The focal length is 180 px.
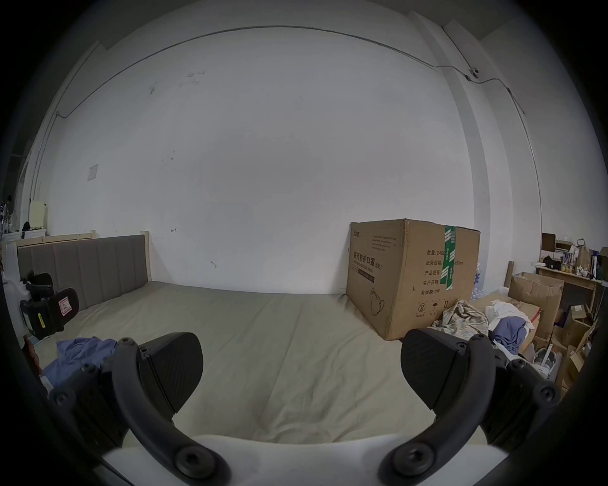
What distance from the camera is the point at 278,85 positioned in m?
1.033

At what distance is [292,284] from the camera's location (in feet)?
3.867

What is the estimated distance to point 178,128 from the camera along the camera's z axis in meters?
0.998

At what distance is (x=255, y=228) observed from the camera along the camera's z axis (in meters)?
1.126

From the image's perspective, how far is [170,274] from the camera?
109.4 cm

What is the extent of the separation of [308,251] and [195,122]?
1313mm

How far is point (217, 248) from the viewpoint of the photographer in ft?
3.658

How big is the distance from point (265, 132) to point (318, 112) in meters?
0.416

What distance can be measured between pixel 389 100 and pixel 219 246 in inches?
70.75

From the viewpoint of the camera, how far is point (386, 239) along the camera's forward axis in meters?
0.722

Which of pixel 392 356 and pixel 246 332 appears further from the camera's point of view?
pixel 246 332

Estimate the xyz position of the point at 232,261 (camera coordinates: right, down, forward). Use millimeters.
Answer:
(-475, 121, 1131)

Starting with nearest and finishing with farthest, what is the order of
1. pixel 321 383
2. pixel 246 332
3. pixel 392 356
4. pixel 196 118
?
1. pixel 321 383
2. pixel 392 356
3. pixel 246 332
4. pixel 196 118

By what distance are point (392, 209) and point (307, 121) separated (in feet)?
2.879

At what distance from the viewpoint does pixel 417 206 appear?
1204mm

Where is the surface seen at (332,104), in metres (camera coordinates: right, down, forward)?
(0.213, -1.045, 1.083)

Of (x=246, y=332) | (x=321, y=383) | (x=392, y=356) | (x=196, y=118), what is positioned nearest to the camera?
(x=321, y=383)

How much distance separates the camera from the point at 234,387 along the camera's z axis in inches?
13.98

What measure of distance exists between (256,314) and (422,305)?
0.756 meters

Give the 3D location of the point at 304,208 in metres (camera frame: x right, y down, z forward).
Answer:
(0.003, -0.226, 1.141)

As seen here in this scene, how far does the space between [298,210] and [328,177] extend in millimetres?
296

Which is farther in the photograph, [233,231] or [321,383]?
[233,231]

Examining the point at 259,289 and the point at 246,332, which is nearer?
the point at 246,332
